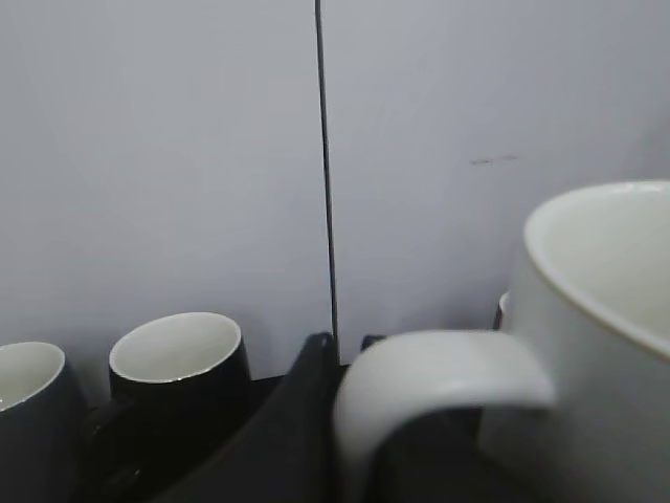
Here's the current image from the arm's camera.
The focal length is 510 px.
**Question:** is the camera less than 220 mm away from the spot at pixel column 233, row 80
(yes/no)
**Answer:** no

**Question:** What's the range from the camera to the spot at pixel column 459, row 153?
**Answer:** Estimated at 401 mm.

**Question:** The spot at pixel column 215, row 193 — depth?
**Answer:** Around 383 mm.

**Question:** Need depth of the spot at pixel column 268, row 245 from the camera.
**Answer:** Estimated at 403 mm.

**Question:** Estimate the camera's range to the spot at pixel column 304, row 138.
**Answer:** Close to 379 mm.

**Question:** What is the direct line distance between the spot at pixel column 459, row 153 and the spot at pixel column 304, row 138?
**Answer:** The distance is about 121 mm.

